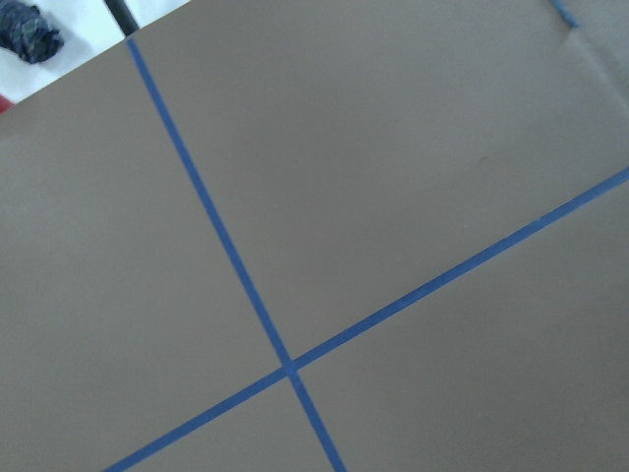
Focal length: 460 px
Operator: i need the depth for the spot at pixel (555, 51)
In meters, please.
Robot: Maybe 0.45 m.
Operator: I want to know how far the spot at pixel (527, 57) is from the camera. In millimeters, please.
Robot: 457 mm or so.
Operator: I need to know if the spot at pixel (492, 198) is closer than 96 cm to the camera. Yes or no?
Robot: Yes
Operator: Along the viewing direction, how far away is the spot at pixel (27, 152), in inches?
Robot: I'd estimate 20 in.
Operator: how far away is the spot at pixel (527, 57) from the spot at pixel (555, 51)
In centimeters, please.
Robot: About 3 cm.
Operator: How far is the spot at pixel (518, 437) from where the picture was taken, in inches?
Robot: Looks like 16 in.
